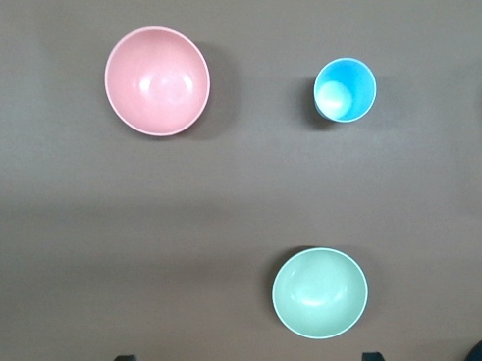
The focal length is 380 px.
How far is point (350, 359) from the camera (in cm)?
60.6
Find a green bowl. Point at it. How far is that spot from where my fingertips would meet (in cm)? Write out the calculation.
Where the fingertips would meet: at (251, 358), depth ≈ 16.4 cm
Green bowl: at (320, 284), depth ≈ 57.3 cm
Forward = object depth - fingertip depth = 57.3 - 16.4 = 40.9 cm
Right of the fingertips ≈ 7.8 cm
Down from the fingertips ≈ 3.8 cm
Straight-line distance = √(forward² + right² + down²) = √(40.9² + 7.8² + 3.8²) = 41.8 cm
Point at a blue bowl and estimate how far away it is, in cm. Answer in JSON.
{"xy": [345, 88], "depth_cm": 53.5}
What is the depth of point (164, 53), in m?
0.502
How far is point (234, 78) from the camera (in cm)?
53.2
